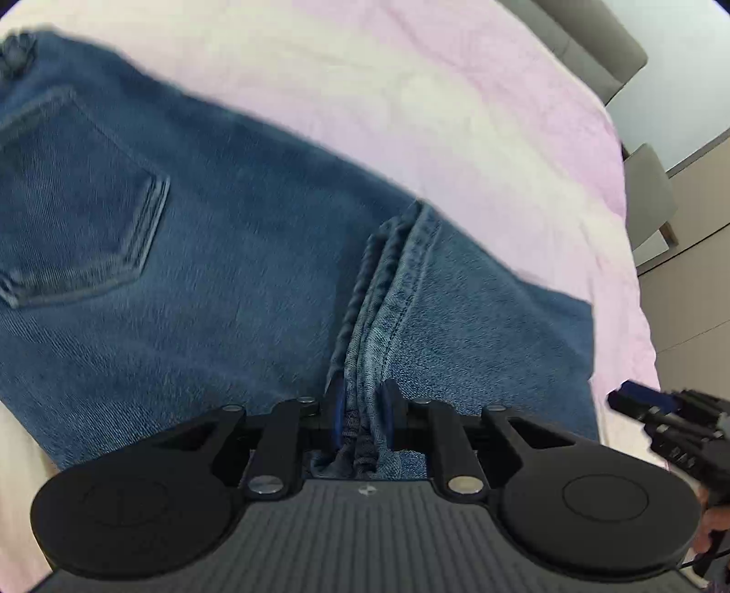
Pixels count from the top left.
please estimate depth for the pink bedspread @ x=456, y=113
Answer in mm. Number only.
360
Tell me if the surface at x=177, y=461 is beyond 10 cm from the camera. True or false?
false
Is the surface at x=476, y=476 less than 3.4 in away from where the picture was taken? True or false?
true
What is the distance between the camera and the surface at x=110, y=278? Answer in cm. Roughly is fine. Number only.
13
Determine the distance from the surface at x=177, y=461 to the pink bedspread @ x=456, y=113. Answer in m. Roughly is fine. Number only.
0.43
